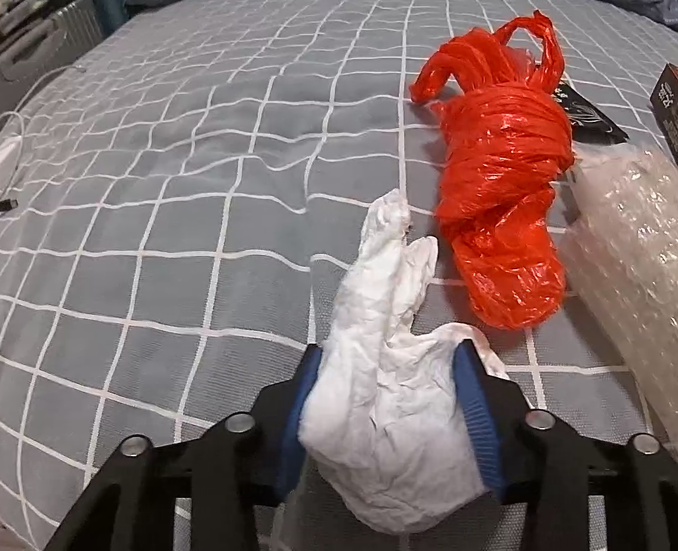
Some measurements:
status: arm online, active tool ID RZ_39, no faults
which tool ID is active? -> RZ_39
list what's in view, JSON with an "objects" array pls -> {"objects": ["crumpled white tissue", "red plastic bag", "bubble wrap", "grey checked sheet", "black packet", "dark box", "cable", "gripper fingers"]}
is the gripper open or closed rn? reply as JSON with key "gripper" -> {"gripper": "open"}
Can you tell how far the spot at pixel (x=141, y=216) is from the camera, in inches? -> 7.4 inches
farther from camera: the spot at pixel (x=660, y=100) than the crumpled white tissue located at (x=392, y=412)? Yes or no? -> yes
Would you say the red plastic bag located at (x=502, y=185) is behind the grey checked bed sheet located at (x=153, y=209), depth-wise, from the camera's view? Yes or no? -> no
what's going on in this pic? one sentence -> A gripper with blue-padded fingers is positioned around a crumpled white tissue on a grey checked sheet, with a twisted-up red plastic bag and some bubble wrap nearby.
